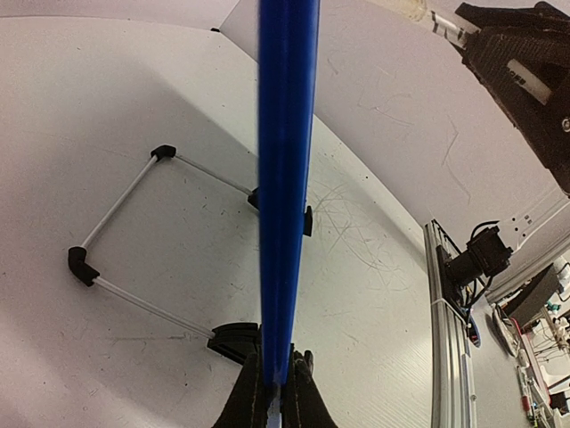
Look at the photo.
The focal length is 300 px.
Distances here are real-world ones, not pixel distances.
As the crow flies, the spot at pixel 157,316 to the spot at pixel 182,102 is 10.6 inches.
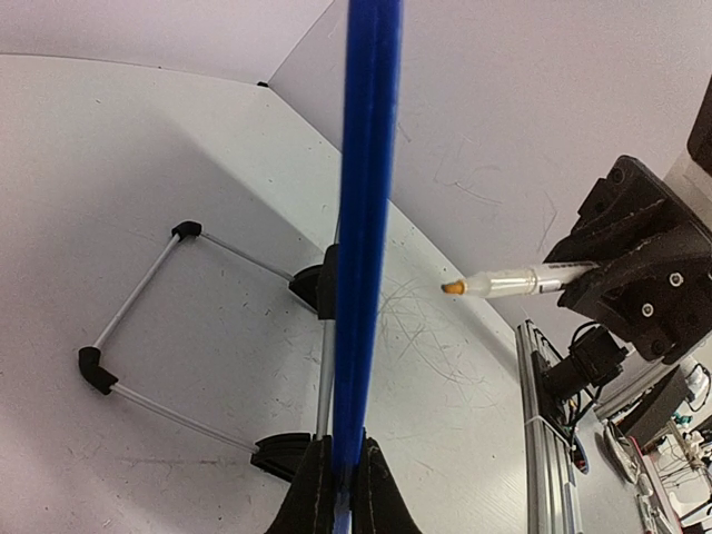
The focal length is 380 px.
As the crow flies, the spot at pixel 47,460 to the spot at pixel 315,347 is 8.1 inches.
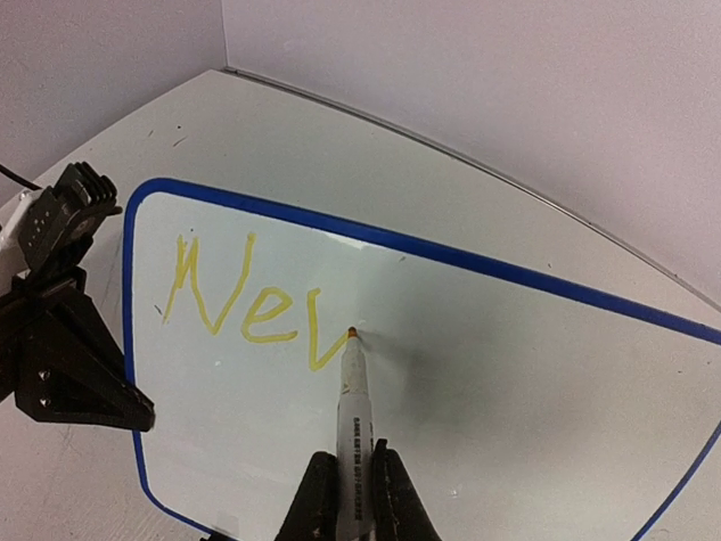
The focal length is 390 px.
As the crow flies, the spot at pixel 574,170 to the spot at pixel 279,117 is 15.9 inches.
